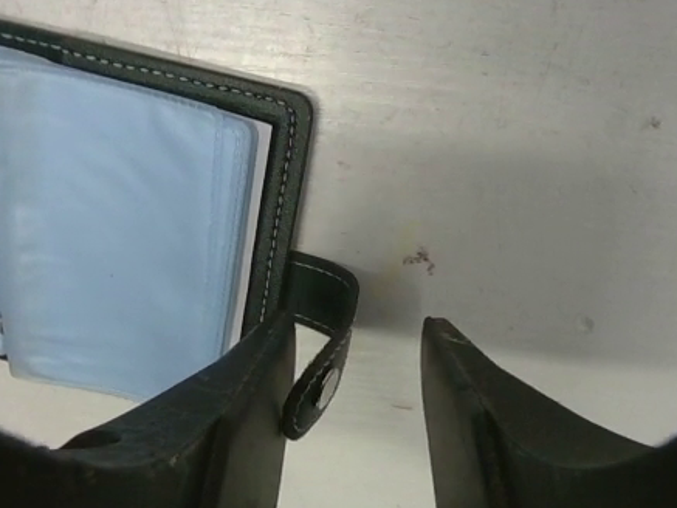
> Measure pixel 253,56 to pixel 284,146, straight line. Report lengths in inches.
0.8
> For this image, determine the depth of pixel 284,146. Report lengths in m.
0.139
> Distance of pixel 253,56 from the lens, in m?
0.134
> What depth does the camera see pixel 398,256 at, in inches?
6.0
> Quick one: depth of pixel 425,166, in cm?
13.9
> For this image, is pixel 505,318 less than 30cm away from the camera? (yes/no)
Yes
